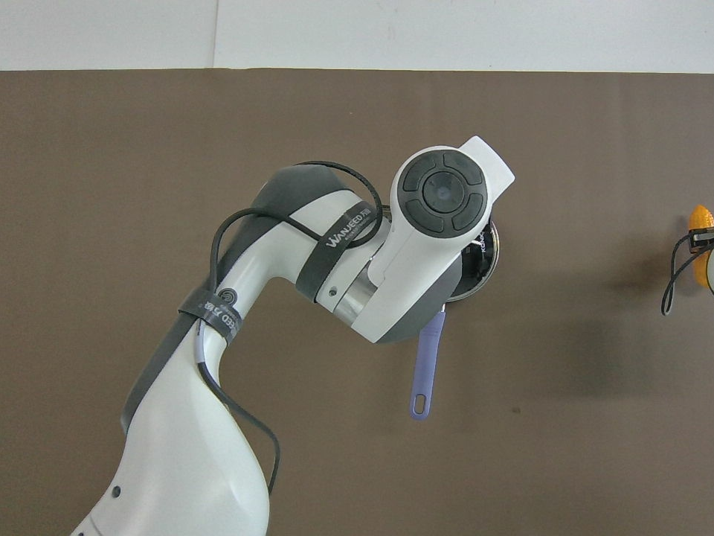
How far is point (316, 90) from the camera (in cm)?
92.4
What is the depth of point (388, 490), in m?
0.827
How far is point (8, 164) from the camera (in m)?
0.901
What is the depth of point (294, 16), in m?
0.943
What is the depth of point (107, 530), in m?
0.314
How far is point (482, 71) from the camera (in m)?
0.932
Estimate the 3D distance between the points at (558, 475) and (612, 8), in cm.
85.0
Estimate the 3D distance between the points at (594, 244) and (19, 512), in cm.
104.0
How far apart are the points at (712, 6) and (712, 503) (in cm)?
89.3
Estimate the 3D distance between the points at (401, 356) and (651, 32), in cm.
75.3
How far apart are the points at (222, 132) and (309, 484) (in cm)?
61.8
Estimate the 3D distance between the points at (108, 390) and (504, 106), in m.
0.832
